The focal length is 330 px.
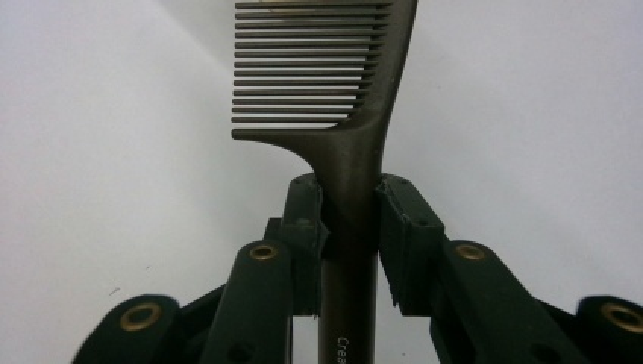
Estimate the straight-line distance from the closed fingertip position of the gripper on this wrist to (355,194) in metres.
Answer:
0.018

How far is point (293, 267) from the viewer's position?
0.241 ft

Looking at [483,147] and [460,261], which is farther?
[483,147]

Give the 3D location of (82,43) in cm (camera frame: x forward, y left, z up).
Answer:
(20.0, 14.6, 8.5)

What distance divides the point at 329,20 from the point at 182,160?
0.127 meters

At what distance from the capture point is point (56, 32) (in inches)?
7.91

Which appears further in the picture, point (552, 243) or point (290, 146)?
point (552, 243)

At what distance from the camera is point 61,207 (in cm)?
17.6

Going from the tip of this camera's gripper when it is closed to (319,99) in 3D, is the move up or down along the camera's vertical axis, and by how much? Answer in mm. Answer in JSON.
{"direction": "up", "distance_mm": 30}

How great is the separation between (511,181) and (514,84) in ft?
0.214

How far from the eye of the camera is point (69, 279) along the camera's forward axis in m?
0.167

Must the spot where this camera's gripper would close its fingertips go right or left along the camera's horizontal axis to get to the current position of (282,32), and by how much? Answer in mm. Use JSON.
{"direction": "left", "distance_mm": 20}

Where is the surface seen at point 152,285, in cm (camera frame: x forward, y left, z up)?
(16.9, 8.7, -5.4)

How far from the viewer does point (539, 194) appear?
0.193 metres

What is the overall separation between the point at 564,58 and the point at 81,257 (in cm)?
31.4

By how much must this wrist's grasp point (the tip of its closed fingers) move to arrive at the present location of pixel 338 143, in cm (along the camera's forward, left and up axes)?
(-1.9, 0.4, 1.7)

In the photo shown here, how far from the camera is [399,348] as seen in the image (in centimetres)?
16.9

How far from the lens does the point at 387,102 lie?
0.094m

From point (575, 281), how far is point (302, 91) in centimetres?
18.9

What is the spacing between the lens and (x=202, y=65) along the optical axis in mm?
201

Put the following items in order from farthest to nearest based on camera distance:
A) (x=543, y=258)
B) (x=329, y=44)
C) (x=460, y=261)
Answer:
1. (x=543, y=258)
2. (x=329, y=44)
3. (x=460, y=261)

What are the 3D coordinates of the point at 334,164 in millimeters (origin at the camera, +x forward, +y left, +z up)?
(94, -4, 5)

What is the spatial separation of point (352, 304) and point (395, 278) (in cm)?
2.1

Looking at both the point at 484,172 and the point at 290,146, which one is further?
the point at 484,172

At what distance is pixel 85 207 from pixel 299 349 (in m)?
0.136

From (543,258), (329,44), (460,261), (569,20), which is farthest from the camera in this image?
(569,20)

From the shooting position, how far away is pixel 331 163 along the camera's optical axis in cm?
9.4
